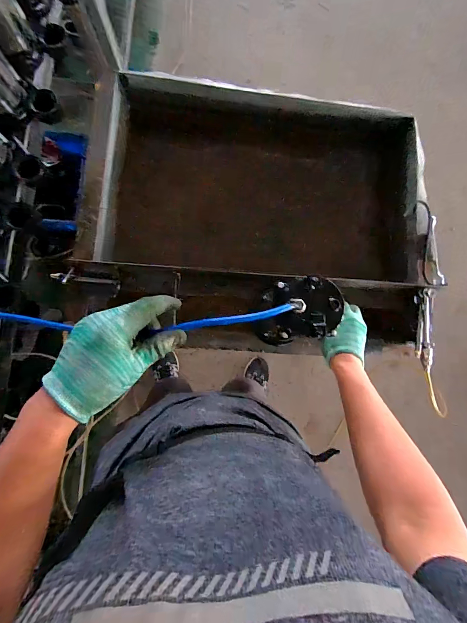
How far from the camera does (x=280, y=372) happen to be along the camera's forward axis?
1489 millimetres

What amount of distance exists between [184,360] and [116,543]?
1.16 meters

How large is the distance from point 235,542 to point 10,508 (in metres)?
0.20

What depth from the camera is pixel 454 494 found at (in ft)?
6.92

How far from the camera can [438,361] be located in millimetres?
2102

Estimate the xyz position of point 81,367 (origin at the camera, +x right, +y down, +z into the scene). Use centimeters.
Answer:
(-14.3, 5.2, 30.5)

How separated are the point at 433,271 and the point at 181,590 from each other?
726 mm

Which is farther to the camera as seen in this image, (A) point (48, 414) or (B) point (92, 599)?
(A) point (48, 414)

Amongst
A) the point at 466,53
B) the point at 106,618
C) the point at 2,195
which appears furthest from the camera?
the point at 466,53

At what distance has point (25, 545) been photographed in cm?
30.9

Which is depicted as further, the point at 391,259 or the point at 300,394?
the point at 300,394

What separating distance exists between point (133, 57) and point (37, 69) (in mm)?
1036

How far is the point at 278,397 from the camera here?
149.0 centimetres

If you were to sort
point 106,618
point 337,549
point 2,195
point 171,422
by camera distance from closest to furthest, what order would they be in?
1. point 106,618
2. point 337,549
3. point 171,422
4. point 2,195

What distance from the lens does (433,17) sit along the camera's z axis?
166.0cm

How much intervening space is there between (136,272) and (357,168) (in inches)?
23.38

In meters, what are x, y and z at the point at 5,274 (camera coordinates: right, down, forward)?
(-0.440, -0.075, 0.620)

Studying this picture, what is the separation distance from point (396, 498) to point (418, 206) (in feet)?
1.98

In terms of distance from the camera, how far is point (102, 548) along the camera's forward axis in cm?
24.9

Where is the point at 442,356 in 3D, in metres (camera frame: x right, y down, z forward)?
(1.408, 0.295, 2.064)

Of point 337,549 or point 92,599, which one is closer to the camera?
point 92,599

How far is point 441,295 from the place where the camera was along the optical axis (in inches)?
73.89

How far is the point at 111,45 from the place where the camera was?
101.9cm
